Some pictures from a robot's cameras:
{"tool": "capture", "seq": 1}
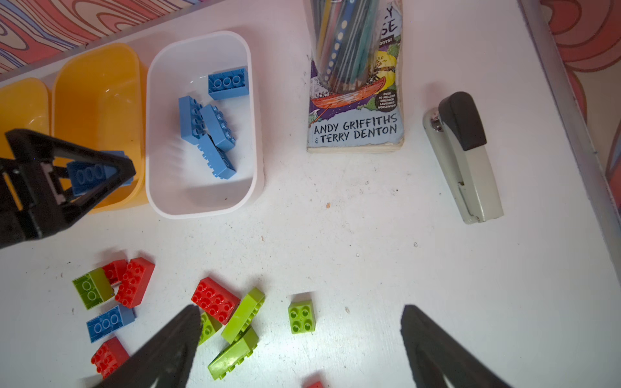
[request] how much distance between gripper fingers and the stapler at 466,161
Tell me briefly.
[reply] About 0.27 m from the stapler at 466,161.
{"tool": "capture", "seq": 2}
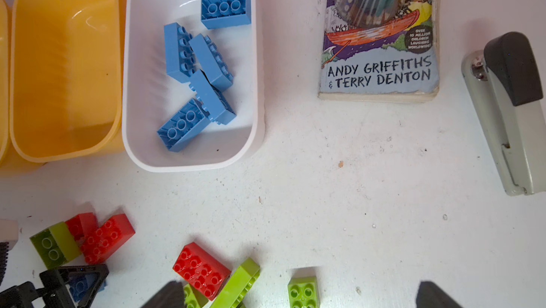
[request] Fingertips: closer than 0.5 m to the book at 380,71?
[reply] yes
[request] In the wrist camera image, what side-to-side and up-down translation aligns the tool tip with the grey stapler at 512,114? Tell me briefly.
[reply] It needs 0.21 m to the right and 0.01 m up.
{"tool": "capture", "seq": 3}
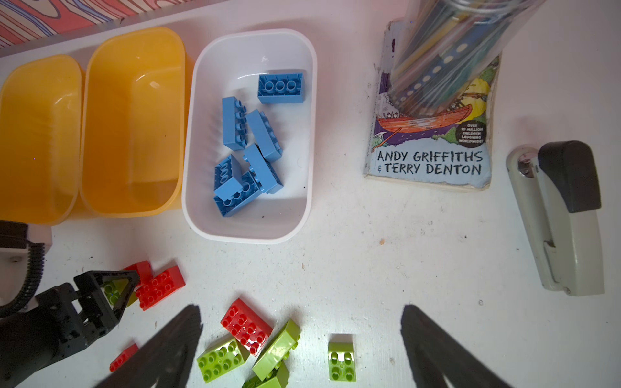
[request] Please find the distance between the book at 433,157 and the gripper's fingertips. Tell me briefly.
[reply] Close to 0.25 m.
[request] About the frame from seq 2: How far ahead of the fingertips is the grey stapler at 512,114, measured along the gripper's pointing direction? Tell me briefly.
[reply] Approx. 0.17 m.
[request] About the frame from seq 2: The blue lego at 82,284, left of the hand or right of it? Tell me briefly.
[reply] Left, no doubt.
